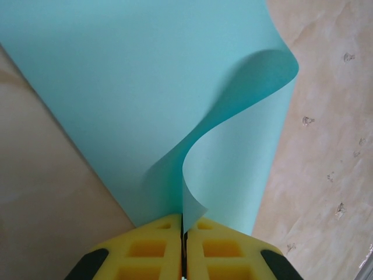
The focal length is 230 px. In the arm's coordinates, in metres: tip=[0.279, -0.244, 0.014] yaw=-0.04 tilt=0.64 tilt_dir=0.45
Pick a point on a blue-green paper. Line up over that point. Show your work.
Blue-green paper: at (146, 87)
Spot straight below the gripper: (182, 223)
Offset right in the picture ≈ -0.016 m
Offset up in the picture ≈ 0.054 m
Picture right, in the arm's axes = (cos(yaw), sin(yaw)) = (cos(-0.04), sin(-0.04)) = (0.999, -0.040)
Picture up, in the arm's axes = (-sin(yaw), cos(yaw)) = (0.040, 0.999)
Move = offset right × picture right + offset up × picture up = -0.016 × (0.999, -0.040) + 0.054 × (0.040, 0.999) = (-0.014, 0.055) m
Goal = tip + move = (0.279, -0.244) + (-0.014, 0.055) = (0.265, -0.189) m
Length of the move = √((-0.014)² + 0.055²) = 0.057 m
Already lined up (within 0.02 m)? 0.057 ≥ 0.02, so no
